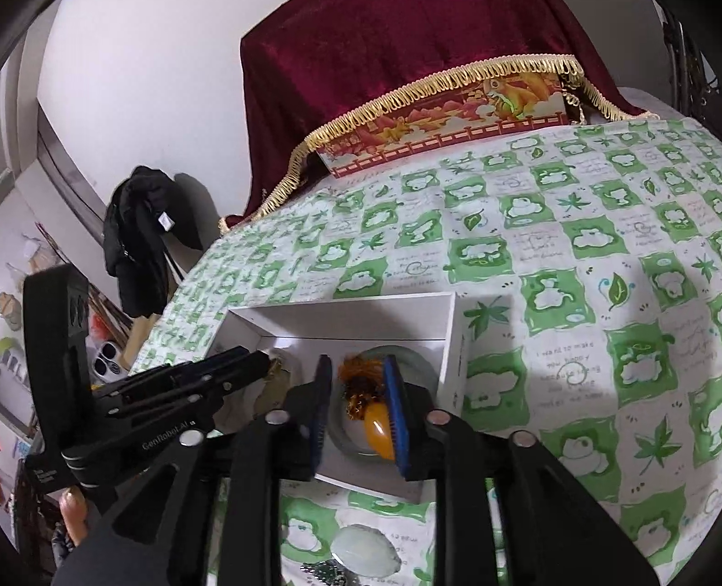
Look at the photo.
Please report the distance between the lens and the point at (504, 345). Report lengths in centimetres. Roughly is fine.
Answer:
14 cm
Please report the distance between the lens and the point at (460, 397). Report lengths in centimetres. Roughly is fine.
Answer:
13 cm
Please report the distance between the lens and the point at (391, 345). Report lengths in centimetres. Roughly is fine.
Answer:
17 cm
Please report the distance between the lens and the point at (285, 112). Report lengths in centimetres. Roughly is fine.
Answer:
38 cm
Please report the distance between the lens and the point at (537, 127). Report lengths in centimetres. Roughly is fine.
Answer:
29 cm
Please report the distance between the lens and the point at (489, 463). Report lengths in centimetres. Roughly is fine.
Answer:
6 cm
